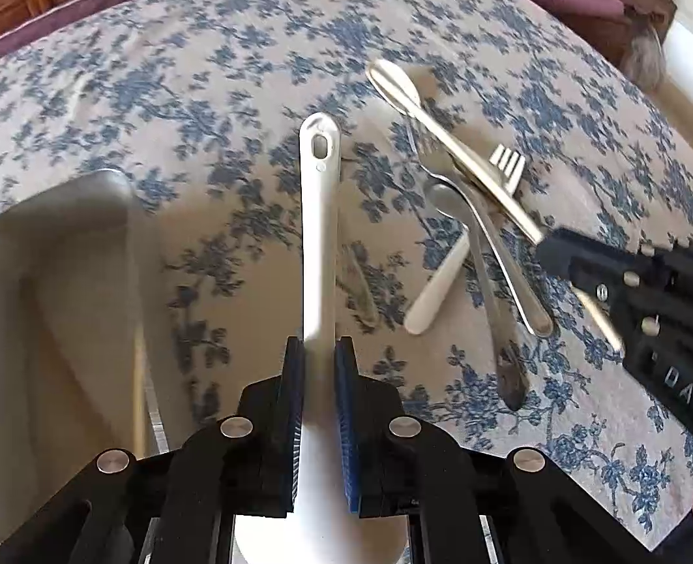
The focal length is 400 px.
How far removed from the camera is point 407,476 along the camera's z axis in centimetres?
7.2

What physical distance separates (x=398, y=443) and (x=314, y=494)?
3.8 centimetres

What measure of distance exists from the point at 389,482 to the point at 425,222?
8.00 inches

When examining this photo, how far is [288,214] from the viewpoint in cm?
25.3

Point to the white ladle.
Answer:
(319,262)

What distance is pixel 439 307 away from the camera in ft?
0.728

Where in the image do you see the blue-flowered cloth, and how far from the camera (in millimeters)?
[216, 87], 314 millimeters

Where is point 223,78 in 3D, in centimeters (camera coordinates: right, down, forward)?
(-11.1, -18.6, 32.2)

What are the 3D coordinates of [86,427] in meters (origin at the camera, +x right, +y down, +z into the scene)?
(-0.146, 0.087, 0.184)

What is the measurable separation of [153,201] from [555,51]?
1.523 ft

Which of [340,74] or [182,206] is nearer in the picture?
[182,206]

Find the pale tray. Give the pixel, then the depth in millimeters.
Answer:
(61,276), 224 millimeters

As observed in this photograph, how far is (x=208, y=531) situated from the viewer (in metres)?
0.051

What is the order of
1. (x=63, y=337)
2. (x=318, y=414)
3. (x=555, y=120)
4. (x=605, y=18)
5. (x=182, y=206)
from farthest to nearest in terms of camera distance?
(x=605, y=18)
(x=555, y=120)
(x=182, y=206)
(x=63, y=337)
(x=318, y=414)

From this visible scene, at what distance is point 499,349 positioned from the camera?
0.215m

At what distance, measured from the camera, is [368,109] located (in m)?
0.302

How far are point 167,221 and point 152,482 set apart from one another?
215mm

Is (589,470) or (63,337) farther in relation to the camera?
(63,337)

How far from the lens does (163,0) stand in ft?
1.396

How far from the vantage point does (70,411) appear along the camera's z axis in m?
0.187
